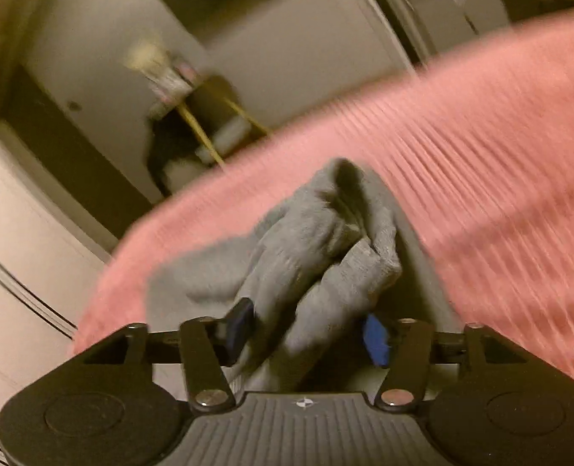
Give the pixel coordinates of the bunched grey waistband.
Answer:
(326, 259)

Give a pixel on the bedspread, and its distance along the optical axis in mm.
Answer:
[511, 183], 222 mm

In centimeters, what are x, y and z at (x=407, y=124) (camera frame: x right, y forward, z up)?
(15.3, 36.9, 14.0)

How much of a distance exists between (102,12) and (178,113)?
1.028 meters

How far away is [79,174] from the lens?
247.3cm

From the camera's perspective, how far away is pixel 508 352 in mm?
65

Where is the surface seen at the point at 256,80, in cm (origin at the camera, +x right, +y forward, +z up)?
(-20.8, 183.7, 96.9)

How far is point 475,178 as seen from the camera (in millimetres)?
253

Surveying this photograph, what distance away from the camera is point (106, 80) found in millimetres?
1926

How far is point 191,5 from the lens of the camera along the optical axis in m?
1.452

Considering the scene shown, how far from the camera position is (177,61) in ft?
5.688

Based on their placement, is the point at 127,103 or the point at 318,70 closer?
the point at 318,70

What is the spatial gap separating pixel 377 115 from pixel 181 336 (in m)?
0.436

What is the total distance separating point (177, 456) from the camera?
0.041m

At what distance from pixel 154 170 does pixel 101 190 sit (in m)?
1.038

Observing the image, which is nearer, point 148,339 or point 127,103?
point 148,339

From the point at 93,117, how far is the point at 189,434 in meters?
2.875

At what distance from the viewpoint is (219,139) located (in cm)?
196.6

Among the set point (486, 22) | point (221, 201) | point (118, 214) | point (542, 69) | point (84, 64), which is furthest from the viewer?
point (118, 214)
